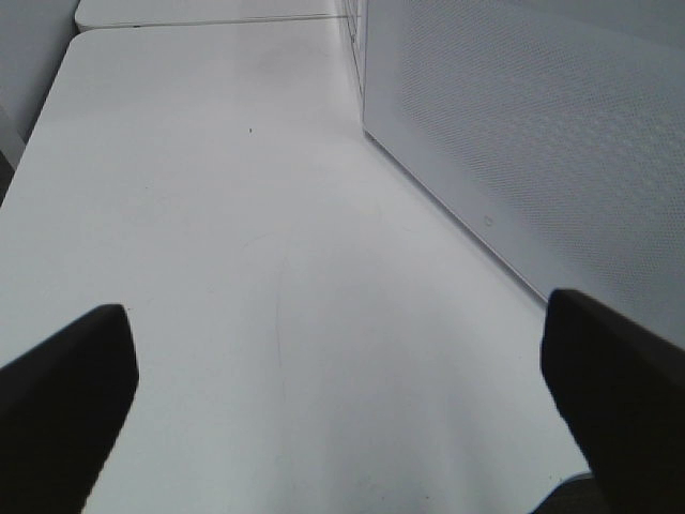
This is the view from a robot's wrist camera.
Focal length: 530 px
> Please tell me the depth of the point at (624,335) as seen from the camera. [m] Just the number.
0.094
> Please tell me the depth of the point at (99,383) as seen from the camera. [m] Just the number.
0.107
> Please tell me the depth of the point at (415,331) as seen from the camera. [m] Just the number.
0.393
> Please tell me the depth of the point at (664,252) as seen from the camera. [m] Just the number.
0.287
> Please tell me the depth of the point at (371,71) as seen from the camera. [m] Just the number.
0.473
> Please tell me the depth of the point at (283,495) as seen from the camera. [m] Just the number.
0.320
